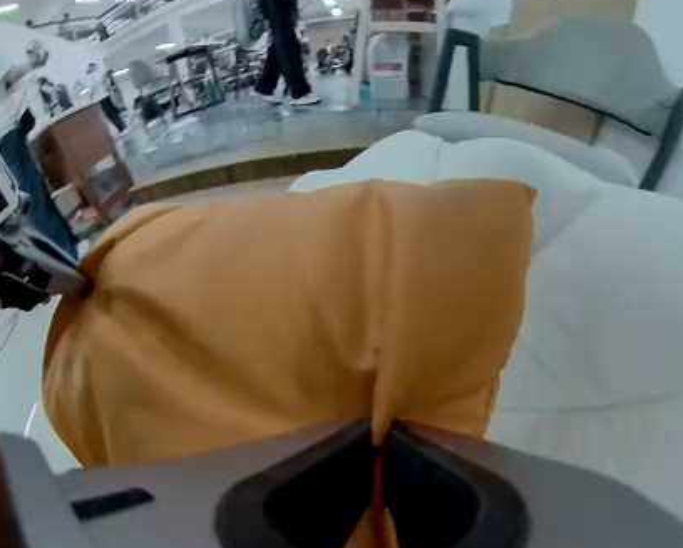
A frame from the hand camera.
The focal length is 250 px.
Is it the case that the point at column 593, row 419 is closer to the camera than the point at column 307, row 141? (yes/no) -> yes
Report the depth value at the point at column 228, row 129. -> ~1.365 m
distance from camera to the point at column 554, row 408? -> ~0.168 m
